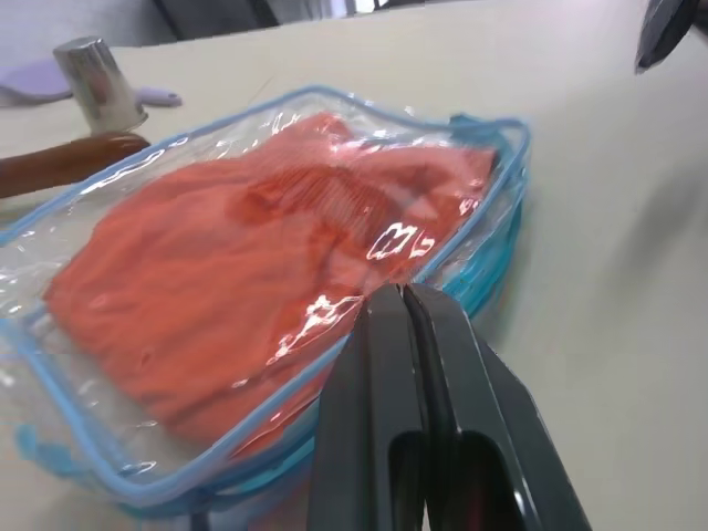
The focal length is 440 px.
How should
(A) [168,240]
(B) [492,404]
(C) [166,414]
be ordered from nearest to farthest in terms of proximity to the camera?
(B) [492,404], (C) [166,414], (A) [168,240]

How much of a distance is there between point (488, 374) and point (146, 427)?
0.11 metres

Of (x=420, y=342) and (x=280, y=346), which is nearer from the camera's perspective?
(x=420, y=342)

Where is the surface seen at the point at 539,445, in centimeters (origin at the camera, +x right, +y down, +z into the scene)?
(2.5, 2.4, 5.8)

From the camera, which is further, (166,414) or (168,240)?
(168,240)

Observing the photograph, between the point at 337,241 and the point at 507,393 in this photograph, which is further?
the point at 337,241

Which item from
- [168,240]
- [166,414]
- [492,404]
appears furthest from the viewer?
[168,240]

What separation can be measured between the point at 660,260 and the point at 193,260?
214 millimetres

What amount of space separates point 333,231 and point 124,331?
0.08 m

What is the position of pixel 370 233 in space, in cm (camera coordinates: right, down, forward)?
(0.6, -1.2, 16.4)

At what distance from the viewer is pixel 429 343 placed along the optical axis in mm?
70

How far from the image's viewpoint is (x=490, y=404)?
0.201 ft

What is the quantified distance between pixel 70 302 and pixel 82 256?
1.02 inches

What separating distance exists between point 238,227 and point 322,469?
5.33 inches

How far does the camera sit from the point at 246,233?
173mm

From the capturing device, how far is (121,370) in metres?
0.14

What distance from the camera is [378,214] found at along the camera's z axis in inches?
6.75

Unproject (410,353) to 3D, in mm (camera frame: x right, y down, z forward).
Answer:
(9, 13, 67)

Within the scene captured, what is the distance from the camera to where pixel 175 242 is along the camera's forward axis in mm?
175

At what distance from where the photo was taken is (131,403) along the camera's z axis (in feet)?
0.45

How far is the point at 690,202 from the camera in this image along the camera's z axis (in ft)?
0.78

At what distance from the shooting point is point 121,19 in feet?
2.74
